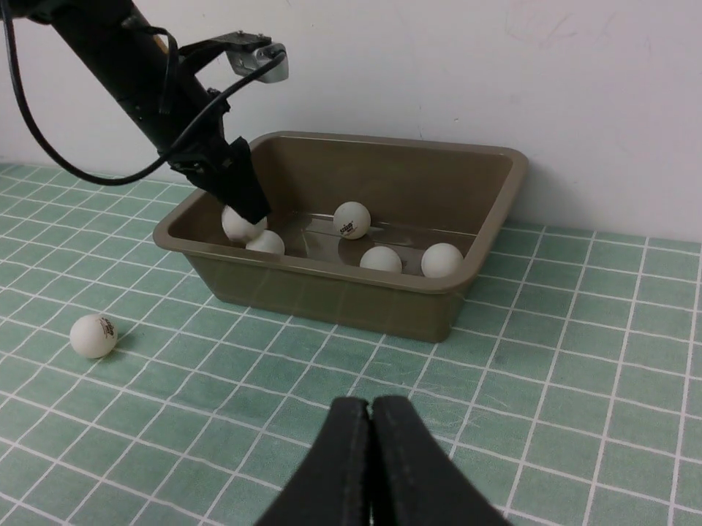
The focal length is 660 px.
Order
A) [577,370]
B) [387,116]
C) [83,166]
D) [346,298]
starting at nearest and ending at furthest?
1. [577,370]
2. [346,298]
3. [387,116]
4. [83,166]

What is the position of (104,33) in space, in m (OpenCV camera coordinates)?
(-0.169, -0.157, 0.459)

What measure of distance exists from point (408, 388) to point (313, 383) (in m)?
0.08

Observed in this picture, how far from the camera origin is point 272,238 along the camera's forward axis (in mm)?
695

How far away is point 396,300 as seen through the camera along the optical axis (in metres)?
0.55

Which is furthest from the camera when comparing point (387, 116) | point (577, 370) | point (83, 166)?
point (83, 166)

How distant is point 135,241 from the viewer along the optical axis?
791mm

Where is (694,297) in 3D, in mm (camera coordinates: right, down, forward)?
(301, 31, 585)

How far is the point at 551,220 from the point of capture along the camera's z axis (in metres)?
0.70

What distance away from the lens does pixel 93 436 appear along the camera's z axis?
546mm

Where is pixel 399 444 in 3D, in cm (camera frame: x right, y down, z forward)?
(0.7, 2.6, 9.5)

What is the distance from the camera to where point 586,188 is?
66.7 centimetres

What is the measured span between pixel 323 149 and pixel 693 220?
0.38 meters

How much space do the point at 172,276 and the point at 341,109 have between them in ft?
0.85

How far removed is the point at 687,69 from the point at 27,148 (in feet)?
2.91

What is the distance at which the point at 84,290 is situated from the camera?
723 millimetres

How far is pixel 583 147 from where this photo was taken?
0.64 metres

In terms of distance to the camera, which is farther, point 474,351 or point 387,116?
point 387,116

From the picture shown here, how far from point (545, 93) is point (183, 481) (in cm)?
46.4

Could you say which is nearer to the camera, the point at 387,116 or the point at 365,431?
the point at 365,431

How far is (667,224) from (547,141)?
143mm

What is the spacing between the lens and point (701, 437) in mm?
468
